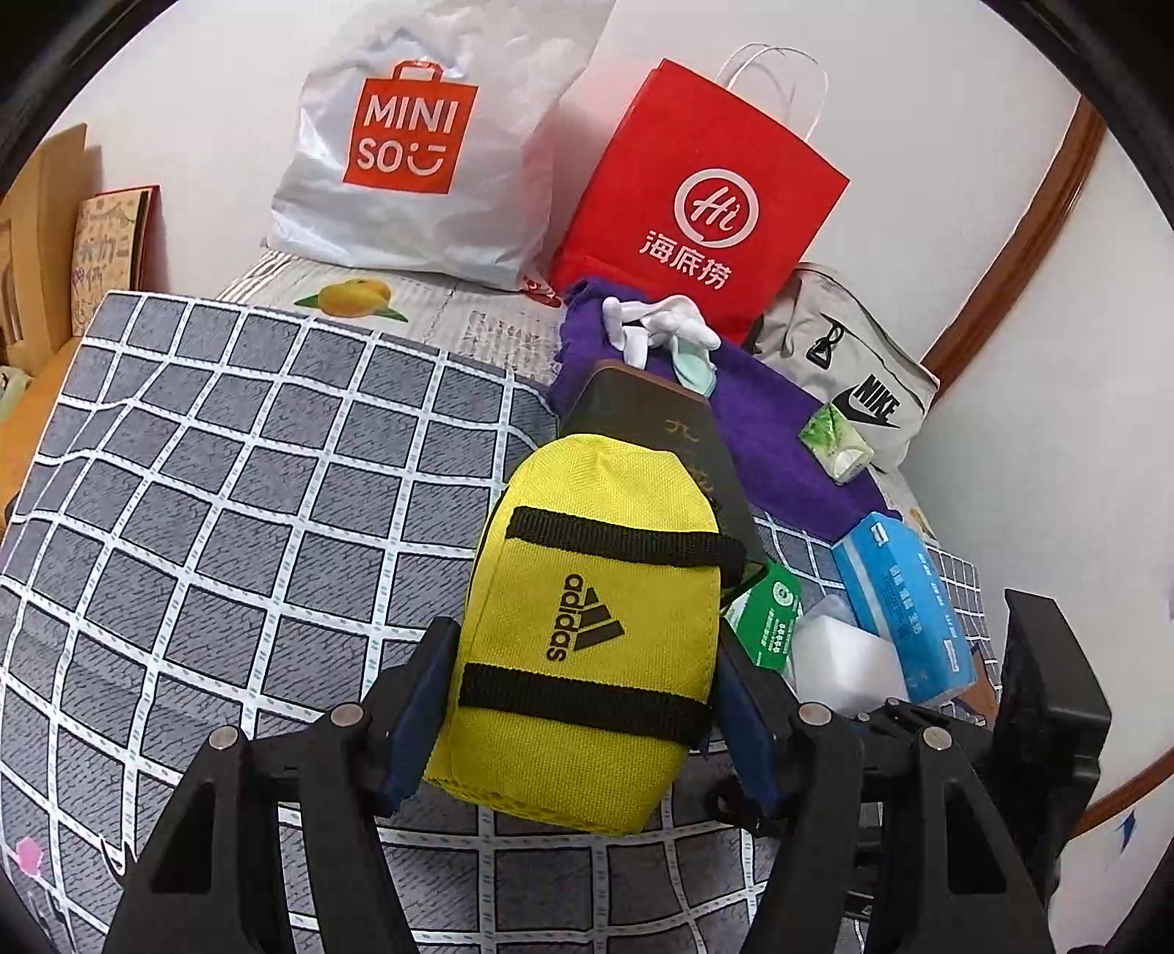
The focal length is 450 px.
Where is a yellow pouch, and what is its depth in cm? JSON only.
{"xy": [577, 713], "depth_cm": 9.5}
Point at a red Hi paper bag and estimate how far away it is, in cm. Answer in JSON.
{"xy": [706, 200], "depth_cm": 34.0}
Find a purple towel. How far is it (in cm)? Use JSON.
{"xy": [760, 412], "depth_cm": 44.0}
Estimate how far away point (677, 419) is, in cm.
22.3
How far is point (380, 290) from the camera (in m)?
0.298
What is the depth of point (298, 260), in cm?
28.6
